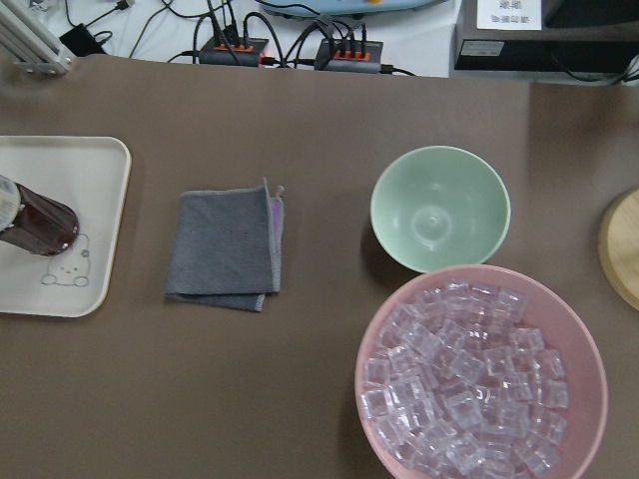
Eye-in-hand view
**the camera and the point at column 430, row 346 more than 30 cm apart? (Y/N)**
Y

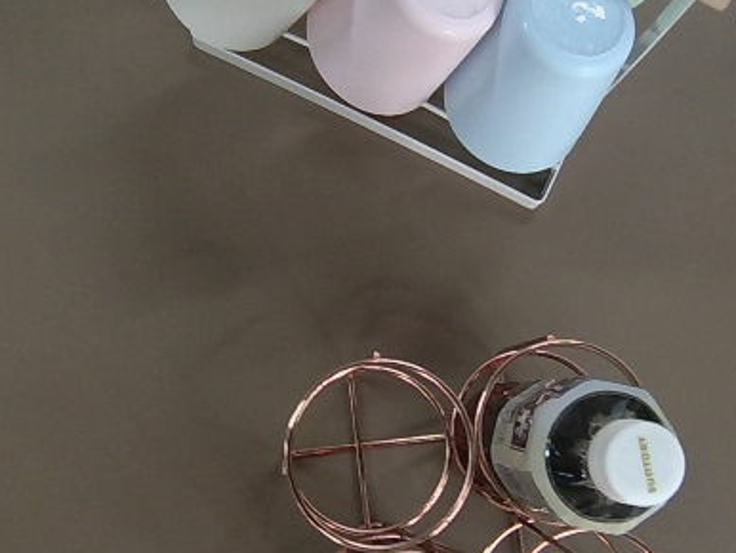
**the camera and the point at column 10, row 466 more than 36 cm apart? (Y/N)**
Y

